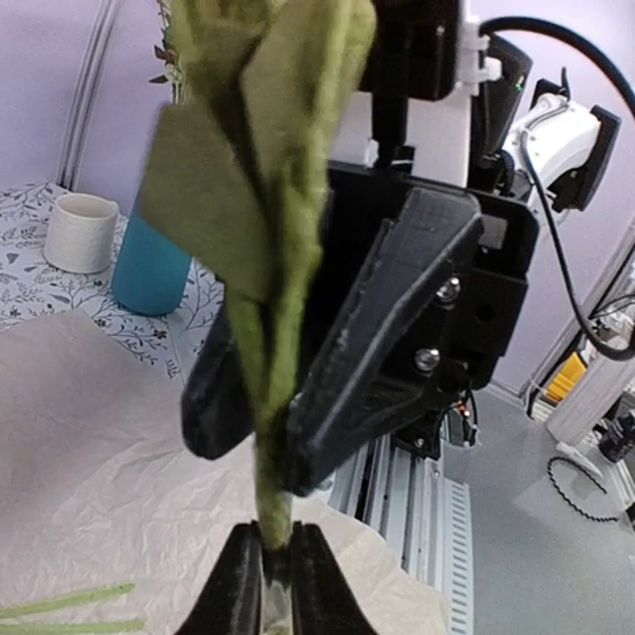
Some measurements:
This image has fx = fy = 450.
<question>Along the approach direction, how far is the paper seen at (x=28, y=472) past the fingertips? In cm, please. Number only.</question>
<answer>16.1</answer>
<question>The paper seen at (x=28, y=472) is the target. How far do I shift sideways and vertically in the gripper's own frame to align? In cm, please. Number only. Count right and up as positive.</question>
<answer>-19.9, -16.3</answer>
